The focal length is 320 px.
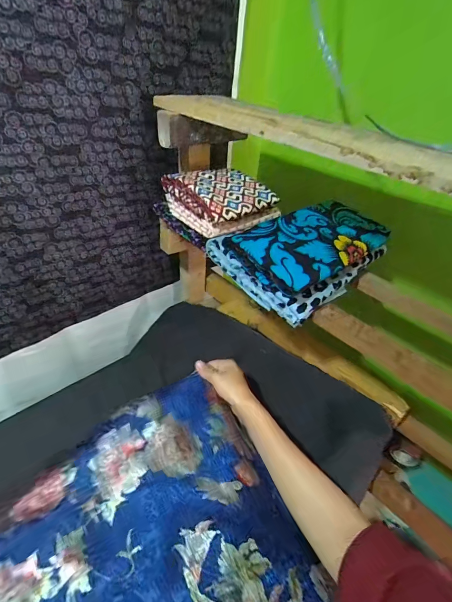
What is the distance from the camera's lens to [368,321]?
612 millimetres

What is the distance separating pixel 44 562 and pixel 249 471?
0.788 feet

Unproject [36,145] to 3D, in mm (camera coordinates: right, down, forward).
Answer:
(-309, -254, 522)

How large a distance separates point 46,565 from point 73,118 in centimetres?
61.3

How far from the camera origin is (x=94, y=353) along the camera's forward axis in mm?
817

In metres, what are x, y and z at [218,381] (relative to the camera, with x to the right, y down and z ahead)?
(-0.013, 0.129, 0.511)

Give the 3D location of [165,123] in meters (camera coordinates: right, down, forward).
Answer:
(-0.103, -0.301, 0.544)

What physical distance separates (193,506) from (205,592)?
0.074 metres

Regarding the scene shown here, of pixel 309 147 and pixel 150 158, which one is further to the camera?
pixel 150 158

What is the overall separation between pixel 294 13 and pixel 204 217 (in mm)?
532

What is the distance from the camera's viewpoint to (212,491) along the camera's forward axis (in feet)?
1.246

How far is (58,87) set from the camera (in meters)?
0.505

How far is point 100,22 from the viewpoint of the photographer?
1.636ft

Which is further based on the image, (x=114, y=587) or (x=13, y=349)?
(x=13, y=349)

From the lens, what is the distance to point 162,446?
40.4 cm

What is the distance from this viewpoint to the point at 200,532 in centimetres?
34.9

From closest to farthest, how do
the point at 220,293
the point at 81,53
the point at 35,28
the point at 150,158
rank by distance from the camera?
the point at 35,28 < the point at 81,53 < the point at 150,158 < the point at 220,293

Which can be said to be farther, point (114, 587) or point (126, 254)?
point (126, 254)

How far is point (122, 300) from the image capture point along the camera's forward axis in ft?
2.672

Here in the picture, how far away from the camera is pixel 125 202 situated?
68.5 centimetres

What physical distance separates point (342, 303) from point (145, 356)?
418mm

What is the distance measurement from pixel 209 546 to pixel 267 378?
0.422 meters

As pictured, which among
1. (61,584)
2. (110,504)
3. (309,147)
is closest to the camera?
(61,584)
